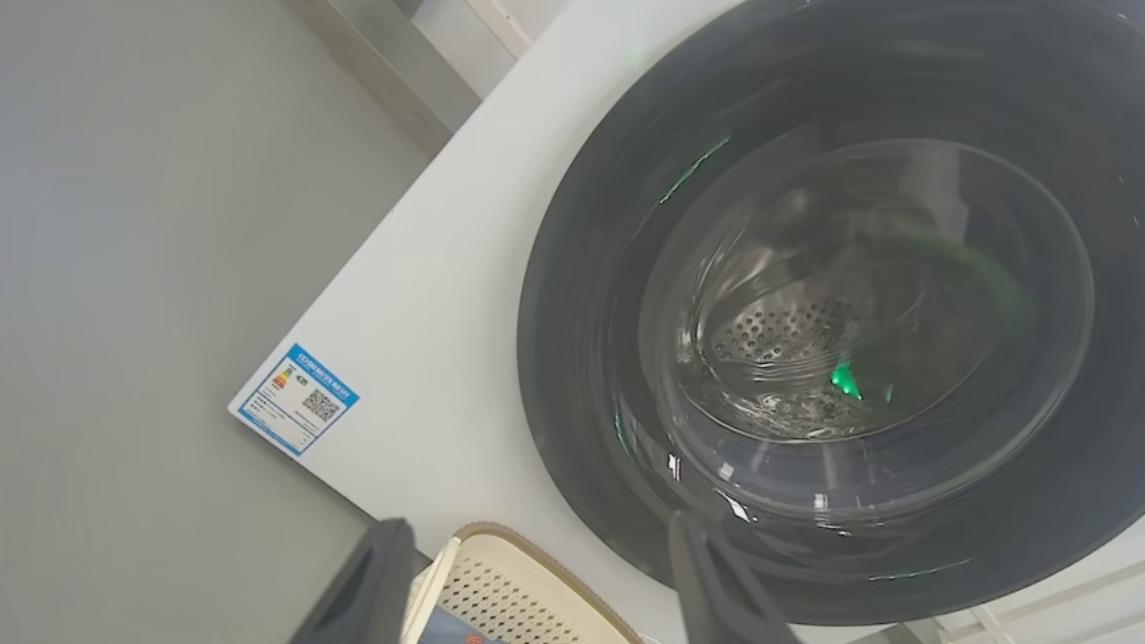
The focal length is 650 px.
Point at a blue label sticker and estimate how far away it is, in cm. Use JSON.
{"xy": [300, 400], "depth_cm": 54.4}
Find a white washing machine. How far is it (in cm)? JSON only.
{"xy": [439, 389], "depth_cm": 52.3}
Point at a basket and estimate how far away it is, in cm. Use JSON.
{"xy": [492, 578], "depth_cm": 61.6}
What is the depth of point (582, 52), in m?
0.369
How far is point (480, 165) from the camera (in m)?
0.414
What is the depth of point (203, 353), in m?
0.604
